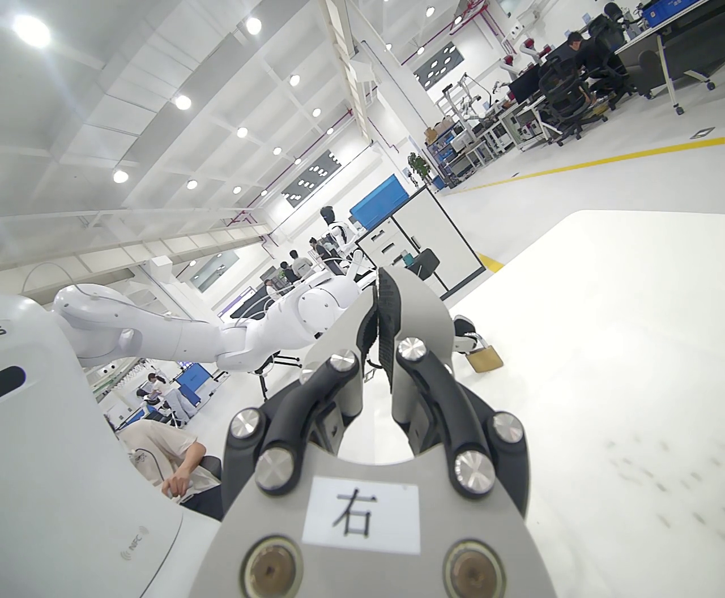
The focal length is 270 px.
> Work out how long the white label near (x=348, y=513) is. (Unit: mm) Tell me briefly.
I make the white label near (x=348, y=513) about 21 millimetres.
> The white label near (x=348, y=513) and the brass-bodied padlock near (x=484, y=358): which one is nearer to the camera? Tell me briefly.
Going with the white label.
